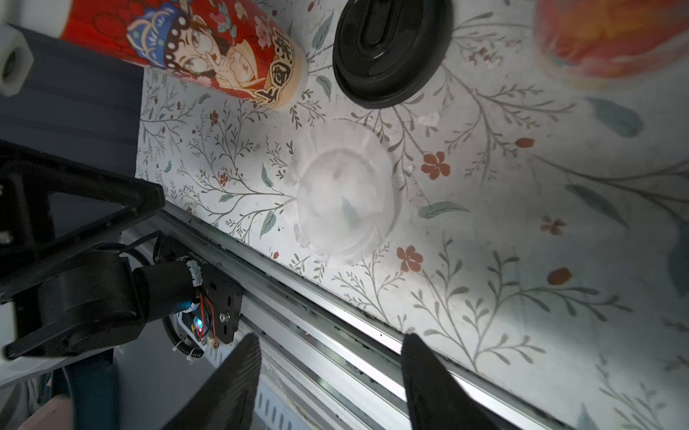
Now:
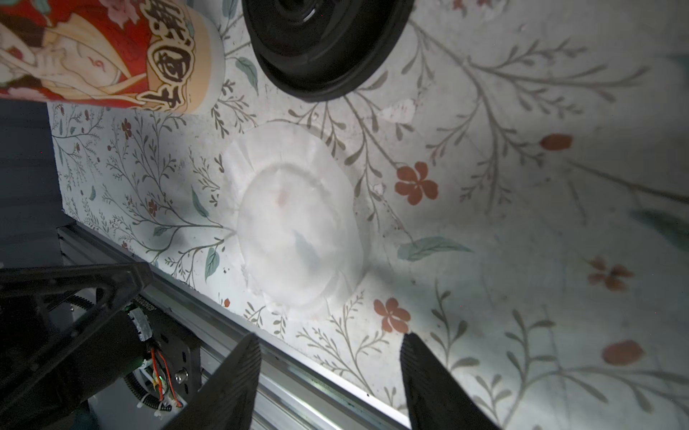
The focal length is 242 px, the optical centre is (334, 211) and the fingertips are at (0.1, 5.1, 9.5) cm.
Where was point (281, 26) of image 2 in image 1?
[359, 59]
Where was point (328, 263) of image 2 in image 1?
[366, 221]
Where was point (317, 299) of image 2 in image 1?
[354, 248]
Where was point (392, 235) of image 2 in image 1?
[415, 200]
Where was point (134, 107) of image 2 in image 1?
[248, 98]
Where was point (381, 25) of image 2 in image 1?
[423, 65]
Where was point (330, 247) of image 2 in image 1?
[369, 209]
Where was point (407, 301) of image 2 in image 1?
[421, 248]
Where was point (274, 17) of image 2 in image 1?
[356, 53]
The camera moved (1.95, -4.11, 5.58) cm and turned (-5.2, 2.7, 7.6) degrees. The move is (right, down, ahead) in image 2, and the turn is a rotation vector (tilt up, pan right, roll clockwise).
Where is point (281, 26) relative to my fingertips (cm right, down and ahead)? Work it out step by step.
In image 1: (359, 59)
Lens distortion: small
With the camera's turn undone = (359, 59) rotated by (5.2, -2.7, -7.6) degrees = (326, 25)
Disparity in x = 326 - 281 = 45 px
Pixels from centre = 326 - 334 = -8 px
Depth = (focal length × move right - pixels from centre × move ahead) / disparity = (242 × 1.95 - (-8) × 5.58) / 45 = (471.9 - (-44.64)) / 45 = 516.54 / 45 = 11.5 cm
Right of the camera ≈ -2.5 cm
Down from the camera ≈ -8.2 cm
Offset = (right, down, depth) - fingertips = (-2.5, -8.2, 11.5) - (0.1, 5.1, 9.5) = (-2.6, -13.3, 2.0) cm
Is that point where the fingertips would close? no
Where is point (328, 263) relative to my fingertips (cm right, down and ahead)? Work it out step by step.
In image 1: (366, 221)
Lens distortion: small
With the camera's turn undone = (366, 221) rotated by (5.2, -2.7, -7.6) degrees = (354, 196)
Disparity in y = 196 - 263 = -67 px
Pixels from centre = 196 - 211 = -15 px
Depth = (focal length × move down - pixels from centre × move ahead) / disparity = (242 × (-4.11) - (-15) × 5.58) / (-67) = (-994.62 - (-83.7)) / (-67) = -910.92 / (-67) = 13.6 cm
Right of the camera = (x - centre x) × depth / focal length = (328 - 334) × 13.6 / 242 = -0.3 cm
Down from the camera = (y - centre y) × depth / focal length = (263 - 211) × 13.6 / 242 = 2.9 cm
Offset = (right, down, depth) - fingertips = (-0.3, 2.9, 13.6) - (0.1, 5.1, 9.5) = (-0.4, -2.2, 4.1) cm
Is that point where the fingertips would close? no
